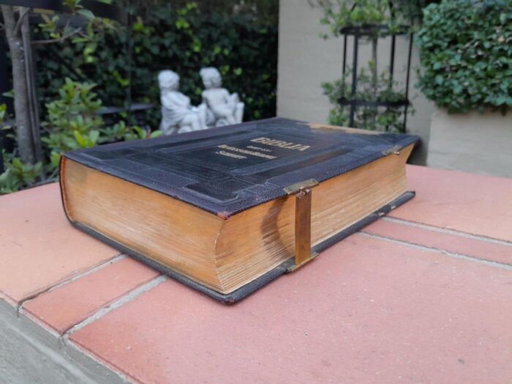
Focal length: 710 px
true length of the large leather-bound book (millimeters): 331
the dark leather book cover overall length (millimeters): 349
